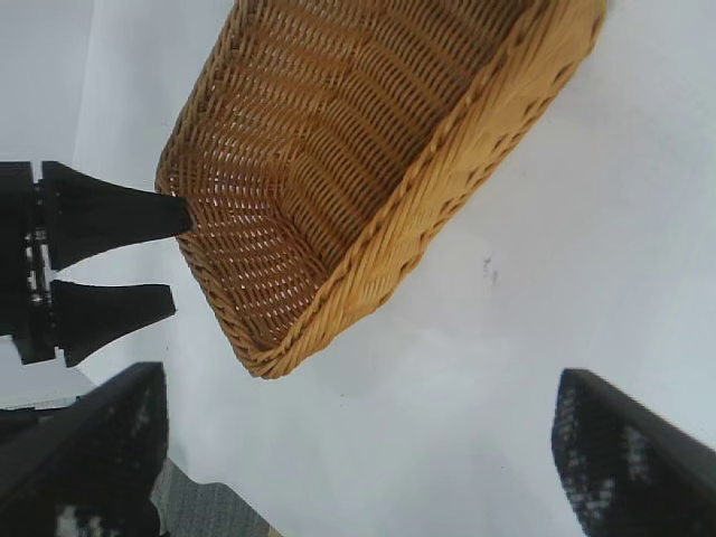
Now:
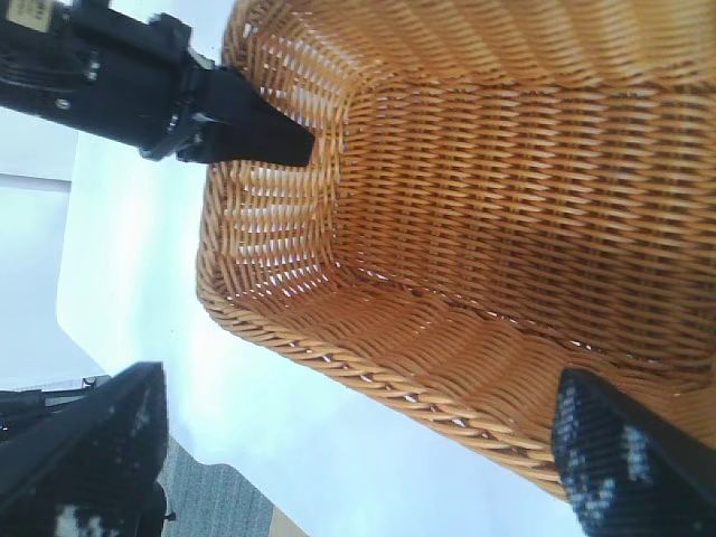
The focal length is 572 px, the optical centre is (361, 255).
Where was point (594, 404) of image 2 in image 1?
on the gripper
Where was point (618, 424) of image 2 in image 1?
on the gripper
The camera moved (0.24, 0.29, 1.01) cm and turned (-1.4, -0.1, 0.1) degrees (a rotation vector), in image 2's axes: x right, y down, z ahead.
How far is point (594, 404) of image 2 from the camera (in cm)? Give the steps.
Match in image 1: it moves with the camera, so can't triangulate
Estimated depth ≈ 10.4 cm
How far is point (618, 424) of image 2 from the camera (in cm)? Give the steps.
Match in image 1: it moves with the camera, so can't triangulate
Estimated depth ≈ 9.6 cm
